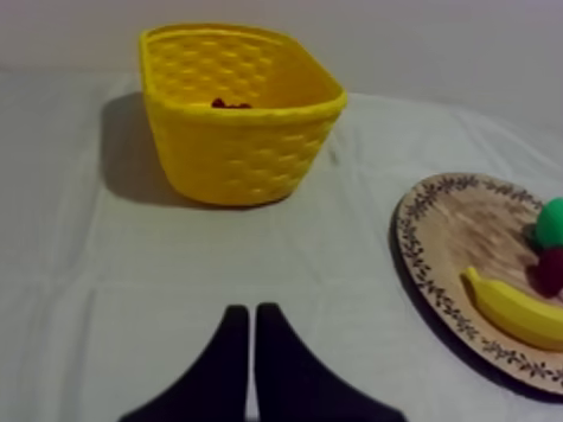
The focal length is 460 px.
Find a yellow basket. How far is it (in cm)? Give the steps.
Position in the image: (236, 153)
Edge pixels: (148, 114), (338, 114)
Apparent size = 338 - 148 = 190 px
Actual size ~ 16.9 cm
Depth = focal length * actual size / apparent size = 460 * 16.9 / 190 = 40.9 cm
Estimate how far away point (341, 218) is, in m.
0.460
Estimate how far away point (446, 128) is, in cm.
66.5
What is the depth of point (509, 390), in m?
0.320
